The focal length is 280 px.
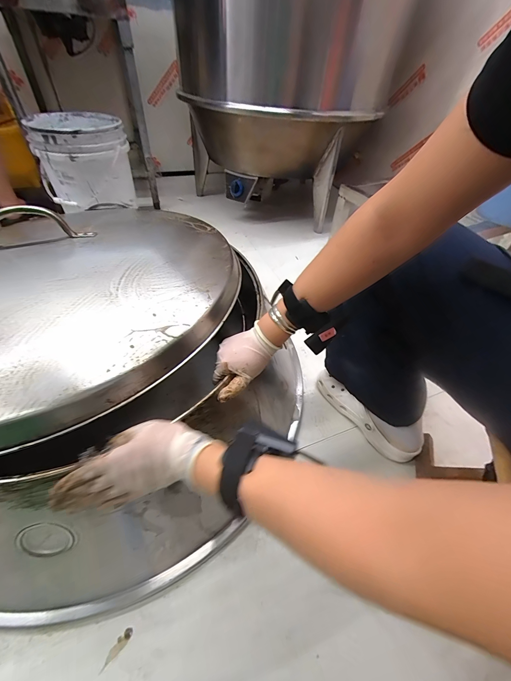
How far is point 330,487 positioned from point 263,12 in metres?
1.350

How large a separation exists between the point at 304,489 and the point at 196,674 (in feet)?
1.226

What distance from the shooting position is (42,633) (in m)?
0.385

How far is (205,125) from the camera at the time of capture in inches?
40.05

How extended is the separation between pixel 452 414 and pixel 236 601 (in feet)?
1.923

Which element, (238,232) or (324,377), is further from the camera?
(238,232)

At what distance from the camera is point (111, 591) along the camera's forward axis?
404 millimetres

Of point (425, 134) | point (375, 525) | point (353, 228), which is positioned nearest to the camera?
point (375, 525)

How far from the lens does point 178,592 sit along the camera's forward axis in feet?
1.389

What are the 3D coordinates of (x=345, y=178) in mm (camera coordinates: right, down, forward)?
(425, -761, 1310)

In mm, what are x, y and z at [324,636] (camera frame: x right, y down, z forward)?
(99, 424, 399)

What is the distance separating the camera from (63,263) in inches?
16.26

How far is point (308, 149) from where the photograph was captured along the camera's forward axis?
3.345 feet

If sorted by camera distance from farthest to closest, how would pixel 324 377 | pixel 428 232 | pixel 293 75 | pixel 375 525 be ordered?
pixel 293 75 → pixel 324 377 → pixel 428 232 → pixel 375 525

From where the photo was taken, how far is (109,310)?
37.0cm

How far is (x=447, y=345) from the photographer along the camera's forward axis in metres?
0.382

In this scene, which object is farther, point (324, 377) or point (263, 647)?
point (324, 377)

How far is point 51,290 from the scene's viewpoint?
1.238ft

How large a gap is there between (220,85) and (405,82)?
72.4 cm

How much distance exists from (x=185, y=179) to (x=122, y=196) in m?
0.657

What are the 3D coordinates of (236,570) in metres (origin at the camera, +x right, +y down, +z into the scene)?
(-0.031, 0.366, 0.443)

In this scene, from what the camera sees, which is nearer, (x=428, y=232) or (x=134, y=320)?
(x=428, y=232)

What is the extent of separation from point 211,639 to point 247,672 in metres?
0.060
